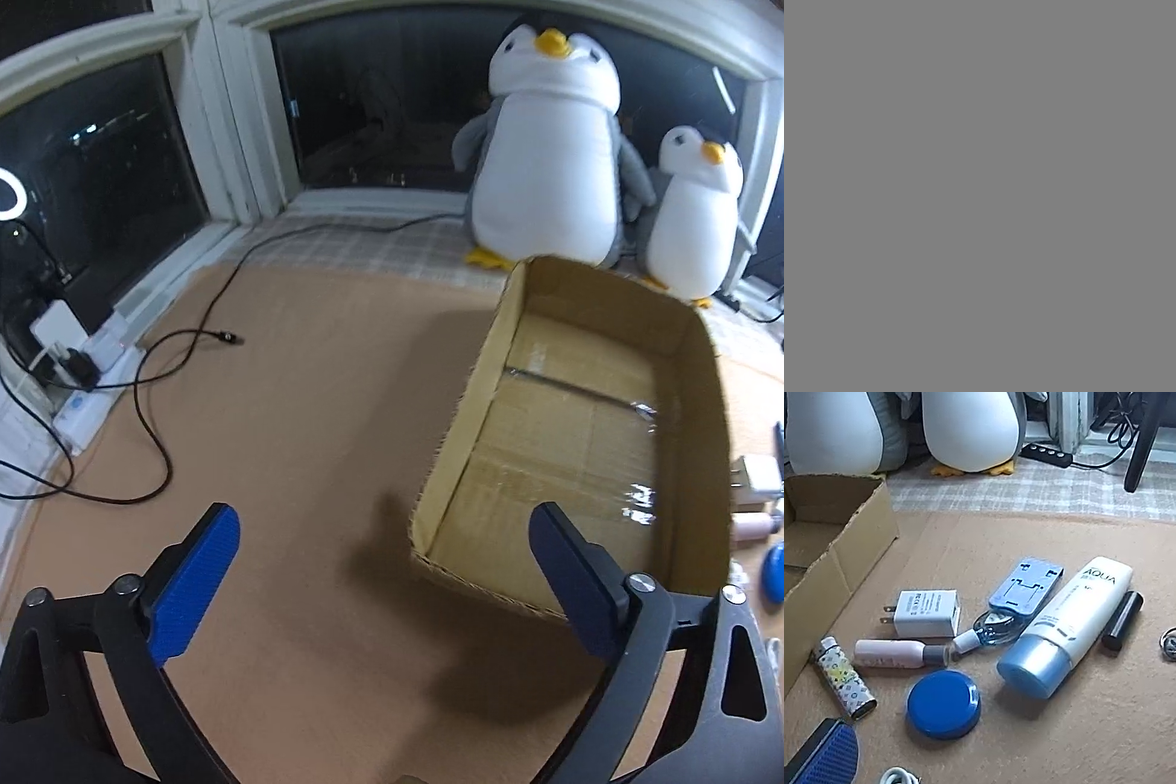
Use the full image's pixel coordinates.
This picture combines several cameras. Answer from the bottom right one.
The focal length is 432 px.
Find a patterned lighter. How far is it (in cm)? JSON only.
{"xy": [842, 680], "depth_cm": 29.4}
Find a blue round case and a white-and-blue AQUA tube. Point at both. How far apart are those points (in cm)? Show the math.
Blue round case: at (942, 704), depth ≈ 27.6 cm
White-and-blue AQUA tube: at (1069, 628), depth ≈ 29.9 cm
Difference across the image ≈ 9.9 cm
Depth difference = 29.9 - 27.6 = 2.3 cm
Distance = √(difference across the image² + depth difference²) = √(9.9² + 2.3²) = 10.2 cm
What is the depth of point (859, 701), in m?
0.28
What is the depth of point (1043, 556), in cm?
39.9
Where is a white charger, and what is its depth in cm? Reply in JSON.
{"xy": [926, 614], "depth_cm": 32.1}
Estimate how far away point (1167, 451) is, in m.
0.55
